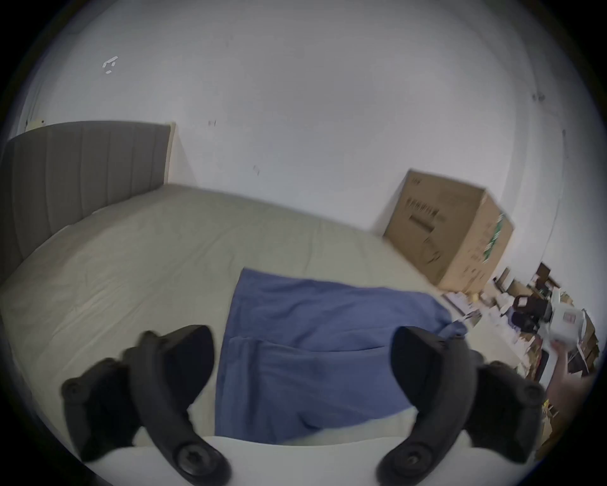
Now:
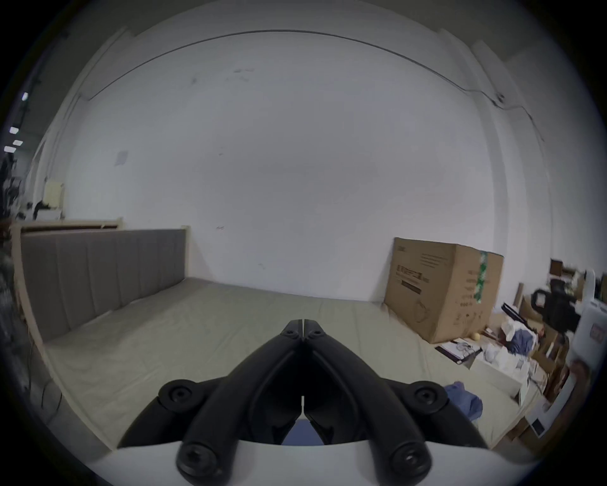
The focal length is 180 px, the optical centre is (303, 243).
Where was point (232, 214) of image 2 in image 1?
[228, 109]
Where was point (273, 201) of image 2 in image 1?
[281, 98]
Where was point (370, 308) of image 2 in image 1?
[371, 238]
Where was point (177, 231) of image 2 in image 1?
[160, 127]
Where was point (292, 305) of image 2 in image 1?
[287, 217]
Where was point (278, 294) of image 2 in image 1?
[271, 205]
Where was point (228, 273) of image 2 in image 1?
[214, 178]
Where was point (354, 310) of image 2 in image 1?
[356, 235]
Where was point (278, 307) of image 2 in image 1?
[272, 217]
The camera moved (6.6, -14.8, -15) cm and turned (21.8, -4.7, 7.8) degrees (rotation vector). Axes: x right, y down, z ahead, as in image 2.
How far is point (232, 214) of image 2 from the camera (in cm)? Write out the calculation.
Match in image 1: (228, 109)
Lens distortion: too large to triangulate
Estimated depth ≈ 116.9 cm
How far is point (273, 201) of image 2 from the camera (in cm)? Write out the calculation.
Match in image 1: (281, 98)
Lens distortion: too large to triangulate
Estimated depth ≈ 117.7 cm
